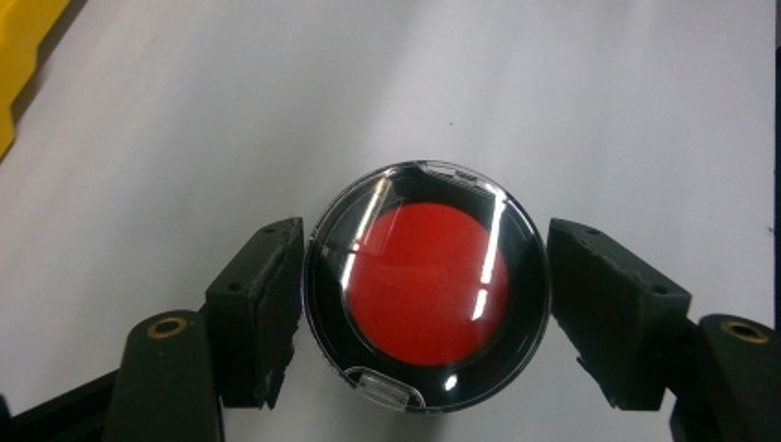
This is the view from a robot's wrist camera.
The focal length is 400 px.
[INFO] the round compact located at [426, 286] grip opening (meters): 0.052
